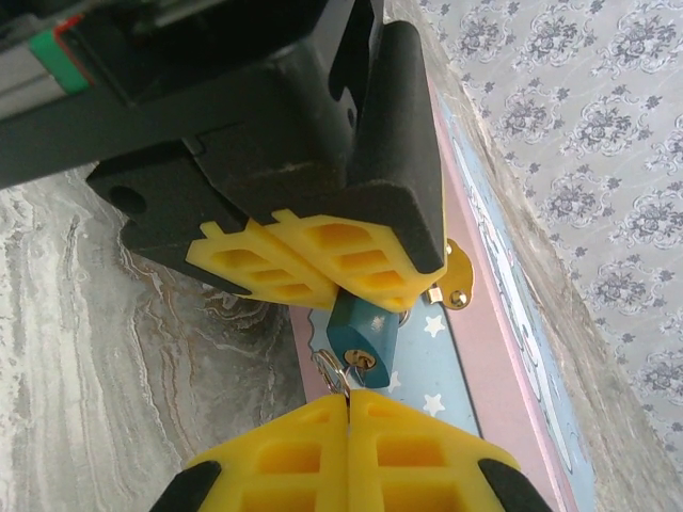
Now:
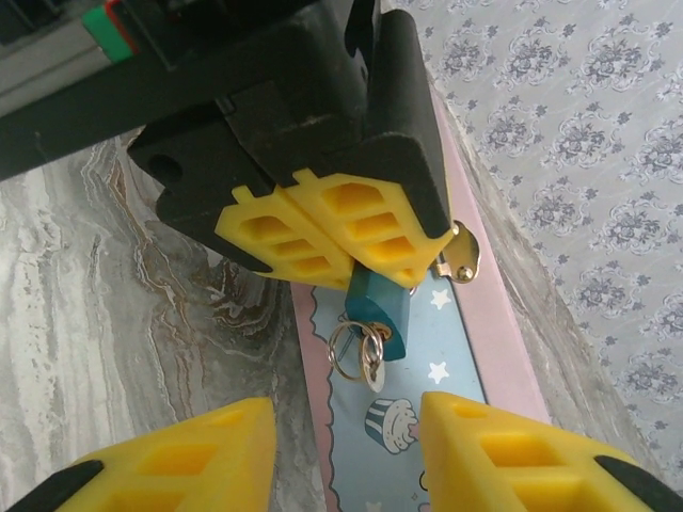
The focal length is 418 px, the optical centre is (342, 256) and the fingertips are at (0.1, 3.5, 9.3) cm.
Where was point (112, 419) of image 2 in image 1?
[86, 421]
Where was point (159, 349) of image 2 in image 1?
[143, 343]
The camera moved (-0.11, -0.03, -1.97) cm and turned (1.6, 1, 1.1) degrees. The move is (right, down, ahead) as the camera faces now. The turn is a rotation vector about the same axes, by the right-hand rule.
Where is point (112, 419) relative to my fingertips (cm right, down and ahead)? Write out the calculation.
Match in image 1: (86, 421)
Lens distortion: small
Corrected for the turn = (86, 421) rotated by (-1.6, -1, -1.1) degrees = (76, 442)
Parallax in x = 76 - 112 = -36 px
Pixels from centre = 76 - 342 = -266 px
Depth = (focal length · move right - pixels from centre · move ahead) / parallax = (418 · (-0.11) - (-266) · (-1.97)) / (-36) = (-45.98 - 524.02) / (-36) = -570 / (-36) = 15.8 cm
Right of the camera ≈ -8.8 cm
Down from the camera ≈ 6.3 cm
Offset = (right, down, depth) - fingertips = (-8.8, 6.3, 15.8) - (0.1, 3.5, 9.3) = (-8.9, 2.8, 6.5) cm
Between the fingers? no
